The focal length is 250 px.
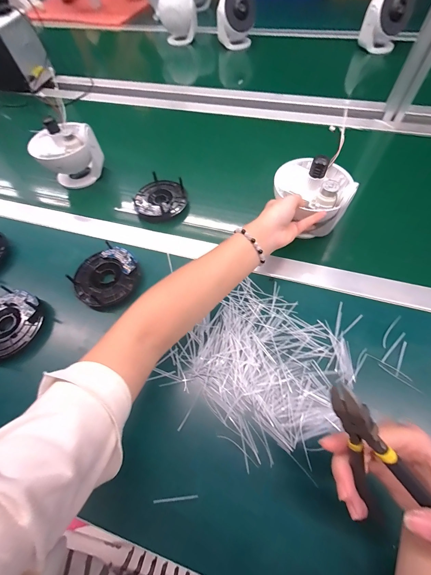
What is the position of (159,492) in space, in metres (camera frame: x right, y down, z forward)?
(-0.061, 0.223, 0.277)

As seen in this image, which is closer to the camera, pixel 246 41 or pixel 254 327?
pixel 254 327

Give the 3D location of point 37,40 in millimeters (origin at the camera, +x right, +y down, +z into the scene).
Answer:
(-505, -697, 718)

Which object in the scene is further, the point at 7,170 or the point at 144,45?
the point at 144,45

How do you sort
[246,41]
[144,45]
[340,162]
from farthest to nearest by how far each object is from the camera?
[144,45] → [246,41] → [340,162]

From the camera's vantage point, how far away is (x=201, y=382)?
32.4 centimetres

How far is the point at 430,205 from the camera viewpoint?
0.548 metres

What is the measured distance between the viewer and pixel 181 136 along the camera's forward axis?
37.44 inches

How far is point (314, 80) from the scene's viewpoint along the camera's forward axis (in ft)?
2.911

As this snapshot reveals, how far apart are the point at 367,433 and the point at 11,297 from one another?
0.461 m

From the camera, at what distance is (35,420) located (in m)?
0.170

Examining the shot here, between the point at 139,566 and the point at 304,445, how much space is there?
0.283 meters

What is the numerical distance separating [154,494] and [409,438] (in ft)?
0.830

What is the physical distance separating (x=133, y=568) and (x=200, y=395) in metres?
0.249

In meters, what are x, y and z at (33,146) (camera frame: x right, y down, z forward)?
(-0.352, -0.272, 0.489)

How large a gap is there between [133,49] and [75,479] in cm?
180.6

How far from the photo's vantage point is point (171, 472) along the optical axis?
284mm

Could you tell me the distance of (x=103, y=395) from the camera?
19.2 cm

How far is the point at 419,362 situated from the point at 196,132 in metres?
0.976

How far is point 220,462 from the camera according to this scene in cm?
28.6

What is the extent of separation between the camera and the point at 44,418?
0.561 ft

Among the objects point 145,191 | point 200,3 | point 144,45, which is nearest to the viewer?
point 145,191

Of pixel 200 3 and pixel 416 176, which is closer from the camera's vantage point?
pixel 416 176
